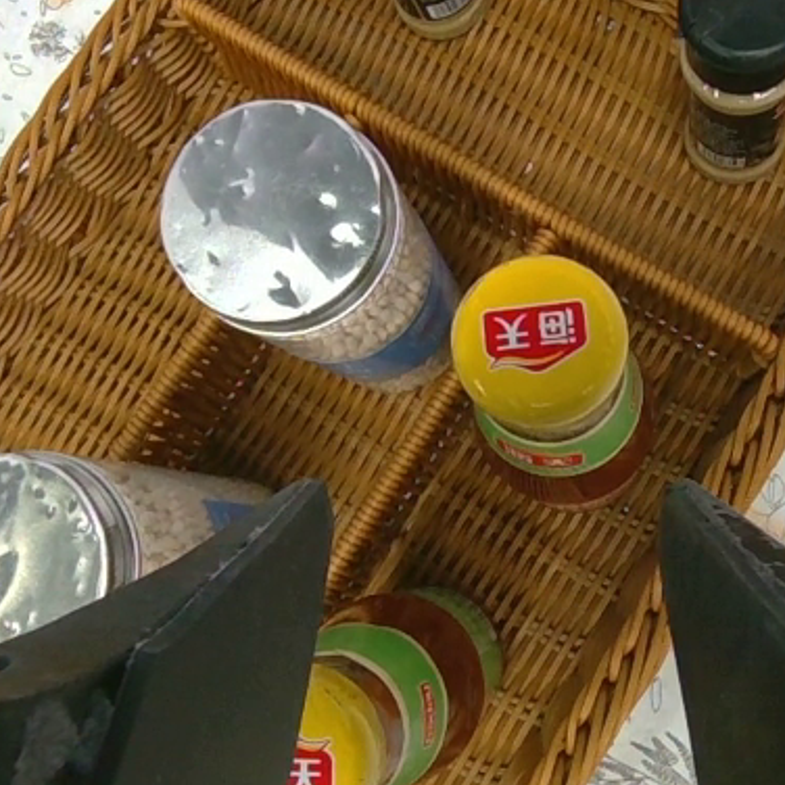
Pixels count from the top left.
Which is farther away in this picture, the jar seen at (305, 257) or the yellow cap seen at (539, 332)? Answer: the jar
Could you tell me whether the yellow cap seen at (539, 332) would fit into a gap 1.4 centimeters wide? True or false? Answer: false
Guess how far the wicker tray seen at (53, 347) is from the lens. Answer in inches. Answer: approx. 14.9 inches
